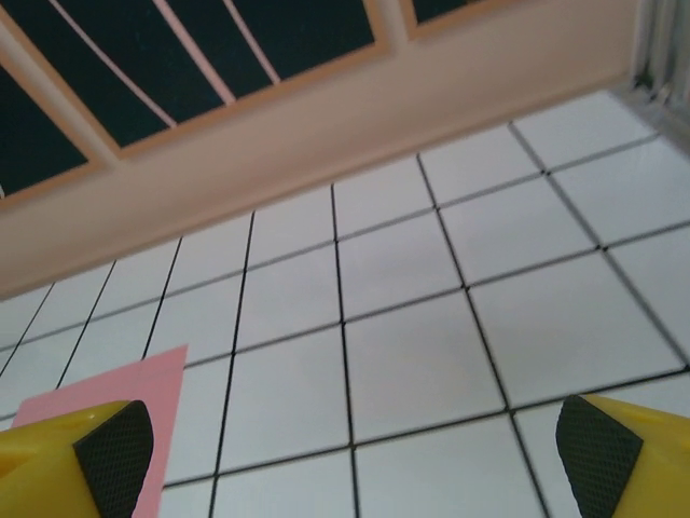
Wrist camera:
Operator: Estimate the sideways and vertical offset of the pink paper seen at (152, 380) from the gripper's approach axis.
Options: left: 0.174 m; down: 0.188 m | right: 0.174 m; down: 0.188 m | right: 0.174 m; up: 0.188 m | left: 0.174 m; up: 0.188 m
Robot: left: 0.174 m; down: 0.188 m
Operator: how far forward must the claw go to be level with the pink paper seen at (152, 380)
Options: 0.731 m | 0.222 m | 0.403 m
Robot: 0.222 m
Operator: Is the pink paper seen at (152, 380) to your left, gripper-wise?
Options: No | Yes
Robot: Yes
